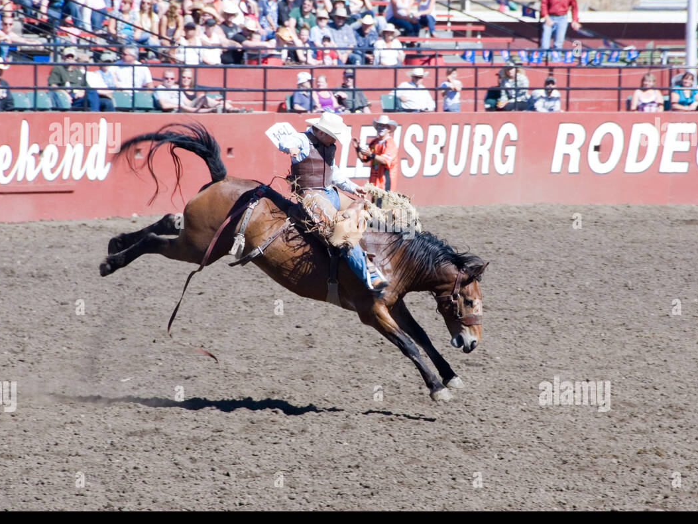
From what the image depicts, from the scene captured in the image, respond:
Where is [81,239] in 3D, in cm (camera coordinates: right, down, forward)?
(-358, -31, 1279)

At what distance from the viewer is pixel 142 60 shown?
1568 centimetres

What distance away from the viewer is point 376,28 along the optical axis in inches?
753

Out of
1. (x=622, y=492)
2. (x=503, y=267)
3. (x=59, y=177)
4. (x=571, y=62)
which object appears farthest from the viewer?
(x=571, y=62)

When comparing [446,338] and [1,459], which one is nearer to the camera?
[1,459]

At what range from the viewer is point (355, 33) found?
1820 centimetres

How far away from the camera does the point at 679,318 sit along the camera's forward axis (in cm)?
964

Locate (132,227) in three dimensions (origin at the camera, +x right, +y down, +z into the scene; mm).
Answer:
(-3027, -487, 13310)

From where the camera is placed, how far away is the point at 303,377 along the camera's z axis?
812cm

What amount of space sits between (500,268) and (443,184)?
414 cm

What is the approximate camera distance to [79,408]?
7363 mm

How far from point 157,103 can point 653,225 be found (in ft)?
25.2

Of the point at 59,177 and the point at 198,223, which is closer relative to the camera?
the point at 198,223

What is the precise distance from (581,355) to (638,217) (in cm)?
660

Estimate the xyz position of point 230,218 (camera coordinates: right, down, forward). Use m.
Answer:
(-0.95, -0.35, 7.62)

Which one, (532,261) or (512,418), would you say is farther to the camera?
(532,261)

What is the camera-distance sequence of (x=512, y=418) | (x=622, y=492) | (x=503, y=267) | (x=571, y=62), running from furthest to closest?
1. (x=571, y=62)
2. (x=503, y=267)
3. (x=512, y=418)
4. (x=622, y=492)

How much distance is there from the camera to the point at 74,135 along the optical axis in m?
13.7

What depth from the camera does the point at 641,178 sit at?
15.7m

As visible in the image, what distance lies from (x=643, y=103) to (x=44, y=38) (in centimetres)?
1030

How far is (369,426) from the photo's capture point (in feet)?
23.0

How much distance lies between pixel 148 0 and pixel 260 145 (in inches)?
162

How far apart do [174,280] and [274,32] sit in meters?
8.00
